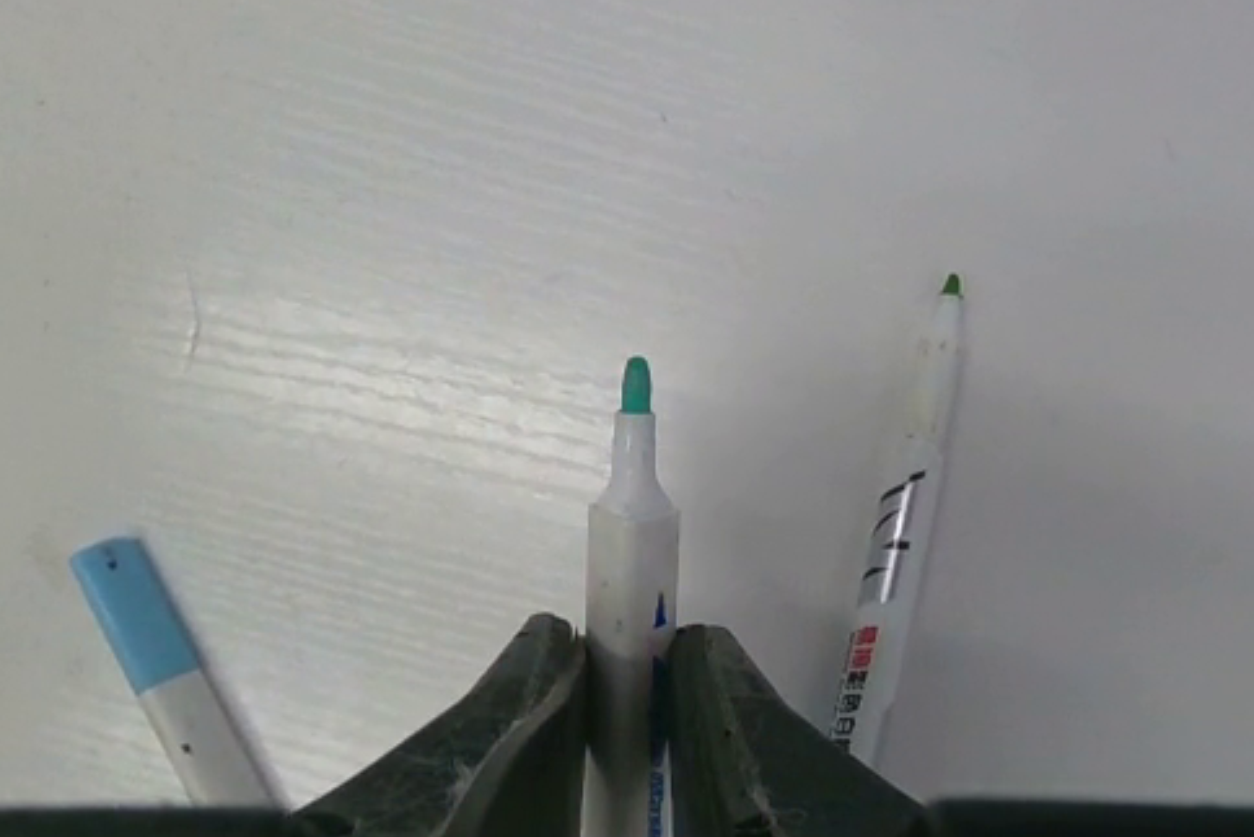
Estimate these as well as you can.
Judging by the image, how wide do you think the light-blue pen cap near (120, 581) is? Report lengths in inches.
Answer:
Best guess: 0.5 inches.
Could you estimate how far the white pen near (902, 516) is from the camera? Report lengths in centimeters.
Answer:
19.0 centimeters or so.
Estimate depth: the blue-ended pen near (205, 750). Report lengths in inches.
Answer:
Maybe 7.9 inches.
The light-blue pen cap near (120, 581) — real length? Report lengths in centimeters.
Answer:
around 3.0 centimeters
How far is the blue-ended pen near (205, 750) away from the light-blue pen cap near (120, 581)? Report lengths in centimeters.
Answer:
roughly 3.7 centimeters
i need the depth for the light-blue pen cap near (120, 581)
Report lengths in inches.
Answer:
That's 7.8 inches.
